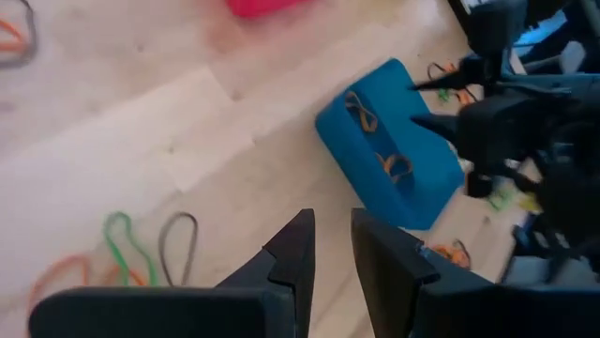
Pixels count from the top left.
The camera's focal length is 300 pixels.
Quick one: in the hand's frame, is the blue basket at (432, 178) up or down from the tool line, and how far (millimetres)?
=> down: 98mm
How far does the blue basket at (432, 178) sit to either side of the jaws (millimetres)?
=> right: 171mm
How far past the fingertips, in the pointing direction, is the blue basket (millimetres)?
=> approximately 300mm
